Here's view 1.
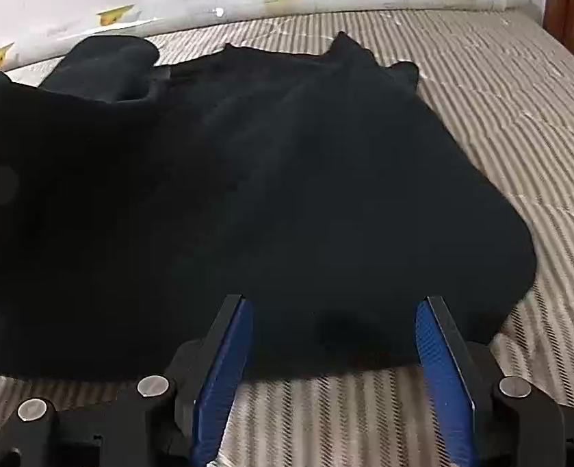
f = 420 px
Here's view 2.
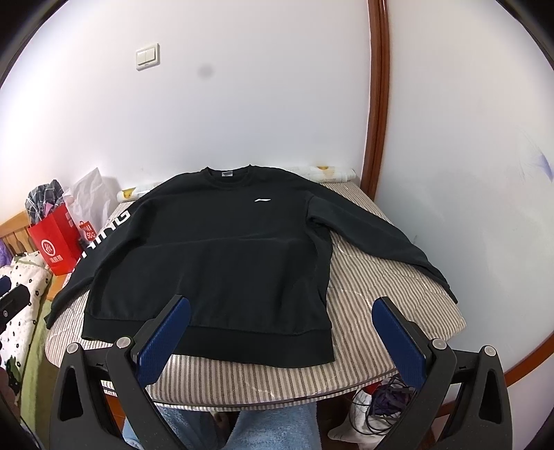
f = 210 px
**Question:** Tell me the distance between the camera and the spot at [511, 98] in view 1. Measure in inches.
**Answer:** about 13 inches

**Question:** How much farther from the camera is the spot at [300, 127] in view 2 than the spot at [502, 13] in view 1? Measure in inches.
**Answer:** 9 inches

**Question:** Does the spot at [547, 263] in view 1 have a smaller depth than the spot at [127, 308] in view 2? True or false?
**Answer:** true

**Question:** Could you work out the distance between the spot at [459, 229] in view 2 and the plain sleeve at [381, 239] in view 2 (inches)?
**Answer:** about 9 inches

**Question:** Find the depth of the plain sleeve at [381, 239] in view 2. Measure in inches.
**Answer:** about 18 inches

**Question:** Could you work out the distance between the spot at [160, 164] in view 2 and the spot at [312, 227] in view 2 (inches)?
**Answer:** about 23 inches

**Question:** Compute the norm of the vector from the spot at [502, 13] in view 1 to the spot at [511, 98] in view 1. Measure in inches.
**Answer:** about 10 inches

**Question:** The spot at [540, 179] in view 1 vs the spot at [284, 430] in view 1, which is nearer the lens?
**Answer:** the spot at [284, 430] in view 1

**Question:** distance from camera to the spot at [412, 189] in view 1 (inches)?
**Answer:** about 9 inches

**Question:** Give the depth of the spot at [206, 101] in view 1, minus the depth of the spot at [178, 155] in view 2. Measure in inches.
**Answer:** -13 inches

